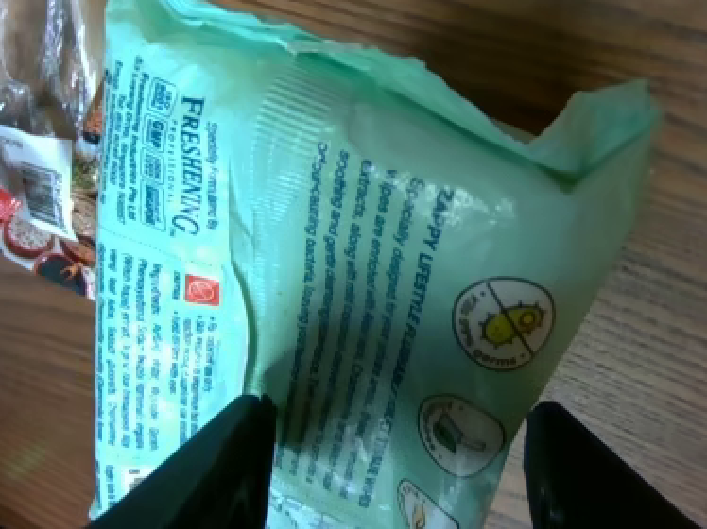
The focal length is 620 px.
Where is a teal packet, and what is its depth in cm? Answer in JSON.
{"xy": [360, 248], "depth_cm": 7.9}
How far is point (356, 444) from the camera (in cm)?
9.1
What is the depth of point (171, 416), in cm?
10.3
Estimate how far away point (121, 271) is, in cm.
9.6
